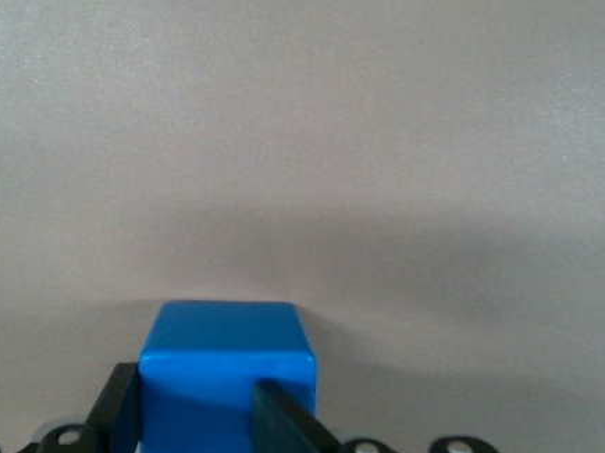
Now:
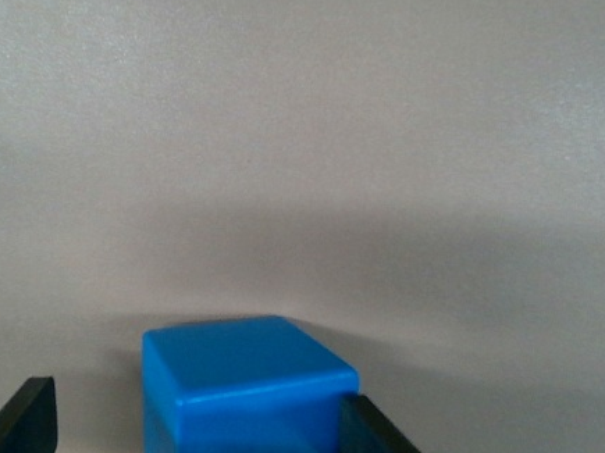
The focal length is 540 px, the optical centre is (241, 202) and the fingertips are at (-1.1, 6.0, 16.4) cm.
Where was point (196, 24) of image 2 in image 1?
[217, 28]
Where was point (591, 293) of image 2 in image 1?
[583, 285]
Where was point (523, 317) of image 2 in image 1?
[517, 308]
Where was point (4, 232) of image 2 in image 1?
[33, 223]
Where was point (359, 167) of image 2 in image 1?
[368, 164]
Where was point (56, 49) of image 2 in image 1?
[84, 50]
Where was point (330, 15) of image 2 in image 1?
[343, 21]
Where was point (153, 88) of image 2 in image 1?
[176, 88]
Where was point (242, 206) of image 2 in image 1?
[258, 200]
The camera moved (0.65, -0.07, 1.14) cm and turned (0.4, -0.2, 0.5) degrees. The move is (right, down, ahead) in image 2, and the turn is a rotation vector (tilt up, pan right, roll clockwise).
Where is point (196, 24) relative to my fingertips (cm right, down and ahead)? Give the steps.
Same point in image 1: (217, 28)
Lens distortion: small
Corrected for the turn = (217, 28) rotated by (-0.4, 0.2, -0.5) degrees = (217, 32)
Parallax in x = 217 - 196 = 21 px
Pixels from centre = 217 - 241 = -24 px
Depth = (focal length * move right - pixels from centre * move ahead) / parallax = (540 * 0.65 - (-24) * 1.14) / 21 = (351 - (-27.36)) / 21 = 378.36 / 21 = 18.0 cm
Right of the camera = (x - centre x) * depth / focal length = (196 - 241) * 18.0 / 540 = -1.5 cm
Down from the camera = (y - centre y) * depth / focal length = (24 - 202) * 18.0 / 540 = -5.9 cm
From the fingertips = (right, down, depth) - fingertips = (-1.5, -5.9, 18.0) - (-1.1, 6.0, 16.4) = (-0.4, -11.9, 1.6) cm
If I closed now, would that point be between the fingertips? no
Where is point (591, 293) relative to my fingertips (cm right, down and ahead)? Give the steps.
Same point in image 1: (583, 285)
Lens distortion: small
Corrected for the turn = (583, 285) rotated by (-0.4, 0.2, -0.5) degrees = (587, 286)
Parallax in y = 286 - 293 = -7 px, too small to triangulate
Depth ~ 17.9 cm
Right of the camera ~ 11.8 cm
Down from the camera ~ 3.1 cm
From the fingertips = (right, down, depth) - fingertips = (11.8, 3.1, 17.9) - (-1.1, 6.0, 16.4) = (12.9, -2.9, 1.5) cm
If I closed now, would that point be between the fingertips? no
